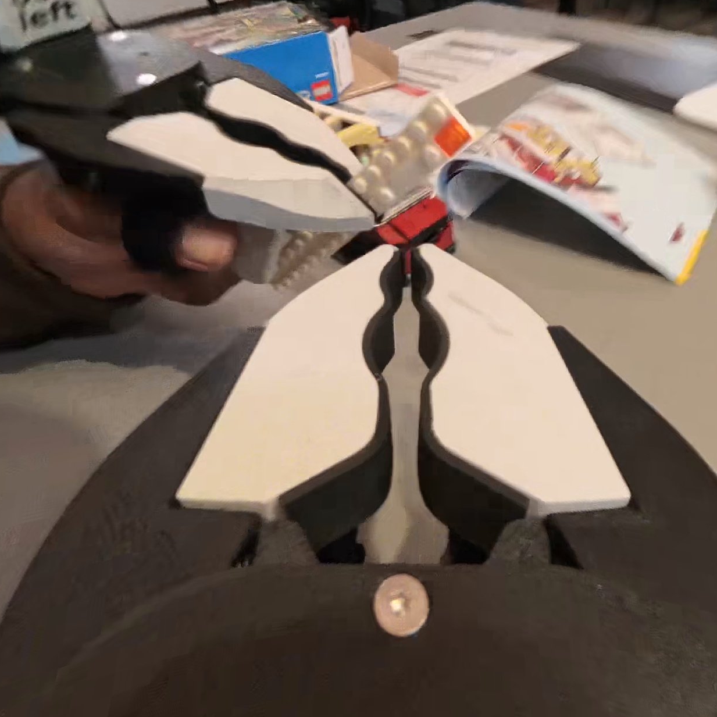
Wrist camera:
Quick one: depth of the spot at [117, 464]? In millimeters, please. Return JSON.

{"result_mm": 77}

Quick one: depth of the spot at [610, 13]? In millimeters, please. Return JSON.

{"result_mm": 3147}

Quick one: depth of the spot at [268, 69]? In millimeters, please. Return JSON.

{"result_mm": 452}

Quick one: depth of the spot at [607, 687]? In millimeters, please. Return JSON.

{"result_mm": 48}

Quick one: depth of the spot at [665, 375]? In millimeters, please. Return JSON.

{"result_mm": 203}

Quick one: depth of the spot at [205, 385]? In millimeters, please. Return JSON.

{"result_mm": 88}

